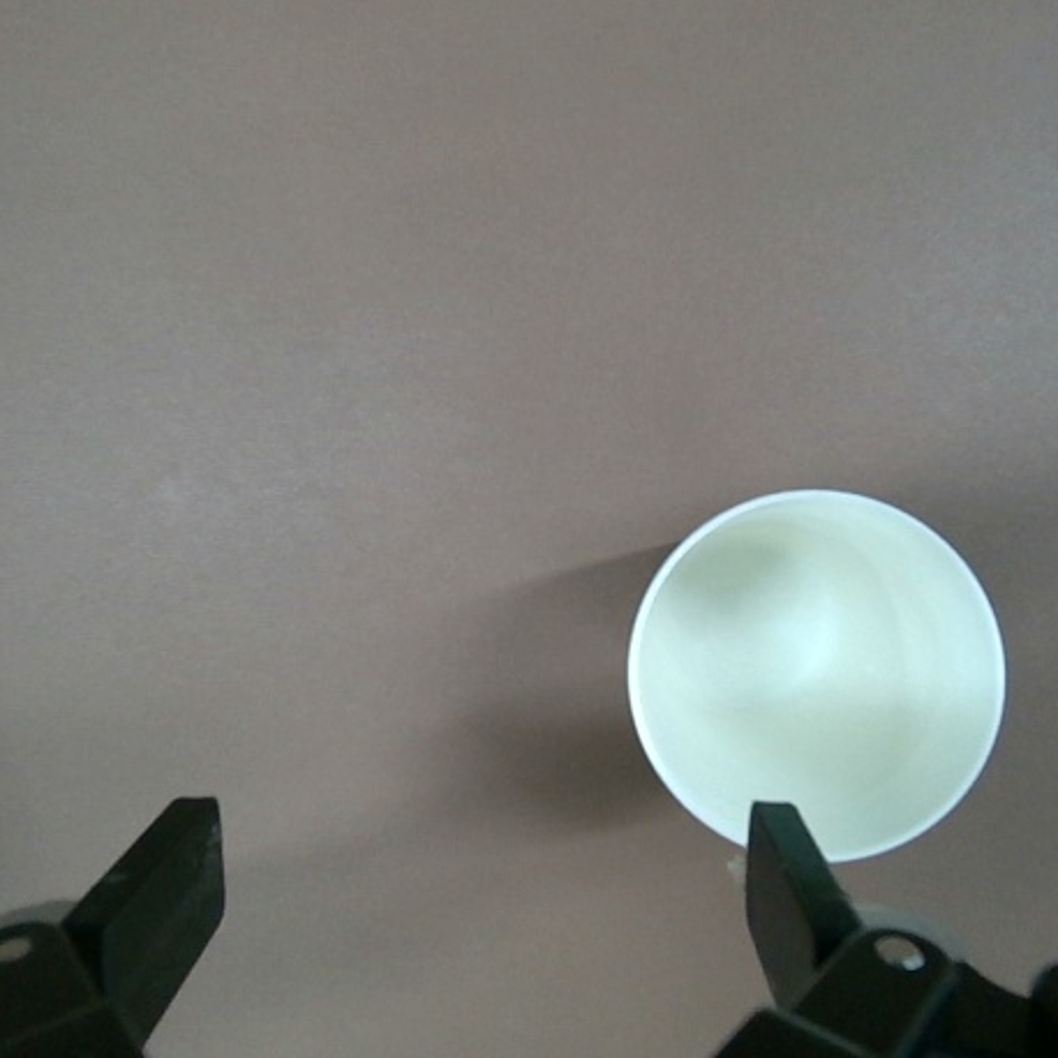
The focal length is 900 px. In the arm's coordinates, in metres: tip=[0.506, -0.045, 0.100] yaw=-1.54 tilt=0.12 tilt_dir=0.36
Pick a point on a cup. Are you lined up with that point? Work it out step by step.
Cup: at (818, 659)
Spot straight below the gripper: (521, 728)
Gap right in the image ≈ 0.087 m
Gap up in the image ≈ 0.020 m
Image right, in the arm's axes = (cos(yaw), sin(yaw)) = (cos(-1.54), sin(-1.54)) = (0.031, -1.000)
Image up, in the arm's axes = (-sin(yaw), cos(yaw)) = (1.000, 0.031)
Move = gap right × image right + gap up × image up = 0.087 × (0.031, -1.000) + 0.020 × (1.000, 0.031) = (0.023, -0.086) m
Goal = tip + move = (0.506, -0.045) + (0.023, -0.086) = (0.529, -0.131) m
Distance to move = √(0.023² + (-0.086)²) = 0.089 m
Lined up (within 0.02 m)? 0.089 ≥ 0.02, so no
